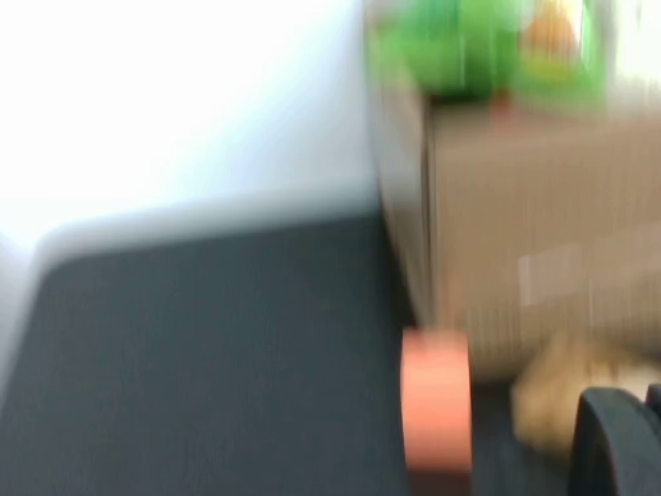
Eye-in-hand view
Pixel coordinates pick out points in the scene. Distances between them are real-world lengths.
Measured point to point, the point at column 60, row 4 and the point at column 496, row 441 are 40.0 cm apart.
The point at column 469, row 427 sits 40.7 cm from the camera.
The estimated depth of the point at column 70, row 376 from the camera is 49.4 cm.
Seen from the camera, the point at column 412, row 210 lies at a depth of 43.4 cm.
